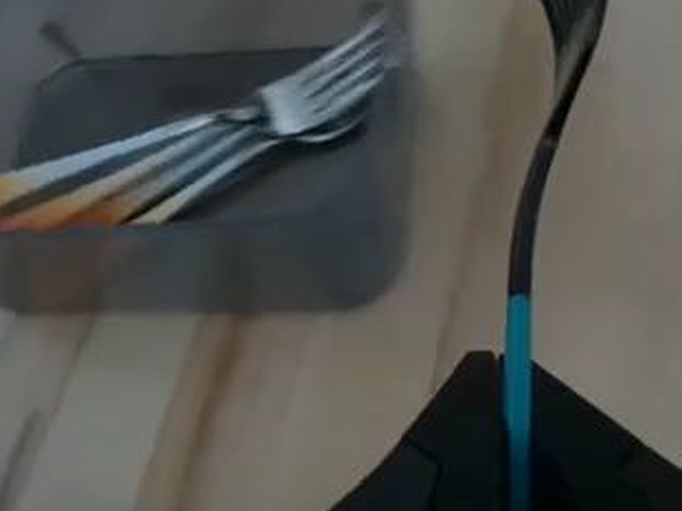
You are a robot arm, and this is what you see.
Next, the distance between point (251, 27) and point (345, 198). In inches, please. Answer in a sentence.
My estimate is 4 inches.
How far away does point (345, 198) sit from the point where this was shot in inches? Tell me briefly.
Close to 11 inches.
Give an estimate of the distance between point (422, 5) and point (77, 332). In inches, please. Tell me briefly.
Close to 8 inches.
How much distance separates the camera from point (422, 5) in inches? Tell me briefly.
Maybe 12 inches.
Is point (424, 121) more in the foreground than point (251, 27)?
Yes
